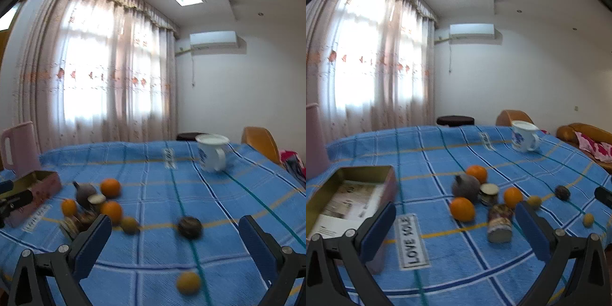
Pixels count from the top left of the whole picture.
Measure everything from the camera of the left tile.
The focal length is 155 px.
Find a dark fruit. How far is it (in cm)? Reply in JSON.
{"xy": [190, 227], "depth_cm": 21.0}
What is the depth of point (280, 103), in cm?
183.4
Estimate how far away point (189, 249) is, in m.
0.190
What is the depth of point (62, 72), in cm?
83.2
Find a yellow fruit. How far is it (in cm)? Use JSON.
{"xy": [188, 283], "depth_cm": 12.9}
